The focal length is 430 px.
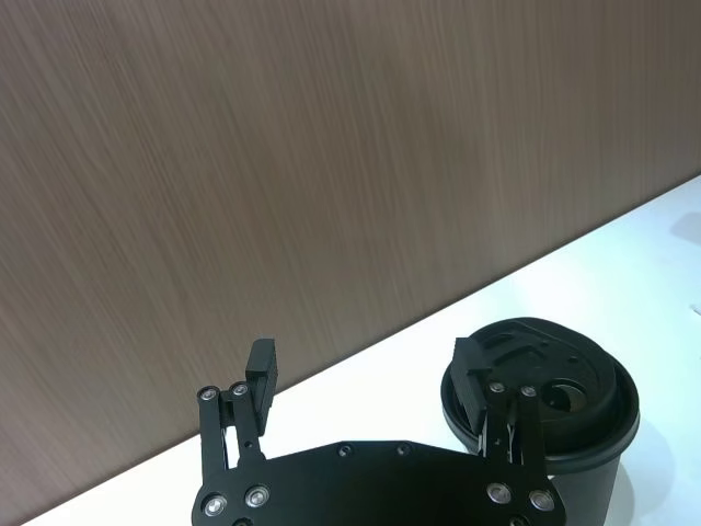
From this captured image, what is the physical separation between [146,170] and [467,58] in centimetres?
28.8

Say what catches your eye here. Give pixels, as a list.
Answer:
- cup (547, 412)

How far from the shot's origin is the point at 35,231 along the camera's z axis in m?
0.286

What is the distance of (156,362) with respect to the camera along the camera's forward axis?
34.8 centimetres

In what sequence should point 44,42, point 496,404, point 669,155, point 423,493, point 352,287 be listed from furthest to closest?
point 669,155
point 352,287
point 44,42
point 496,404
point 423,493

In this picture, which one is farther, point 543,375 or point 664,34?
point 664,34

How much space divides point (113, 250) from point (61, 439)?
15.9 cm

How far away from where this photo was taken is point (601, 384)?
18.6cm

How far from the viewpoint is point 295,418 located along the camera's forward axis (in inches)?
14.81

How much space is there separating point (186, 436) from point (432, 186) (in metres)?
0.320

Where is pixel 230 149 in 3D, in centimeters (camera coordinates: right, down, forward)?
(-9.0, -8.7, 32.5)

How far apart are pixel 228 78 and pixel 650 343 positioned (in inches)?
15.14

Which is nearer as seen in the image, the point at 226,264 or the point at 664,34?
the point at 226,264

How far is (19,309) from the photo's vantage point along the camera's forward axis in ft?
0.970

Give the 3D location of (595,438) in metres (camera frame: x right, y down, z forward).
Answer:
(0.101, 0.071, 0.175)

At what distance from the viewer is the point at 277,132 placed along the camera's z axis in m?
0.335

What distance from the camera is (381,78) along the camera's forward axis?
0.357m

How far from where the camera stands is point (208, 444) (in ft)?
0.441
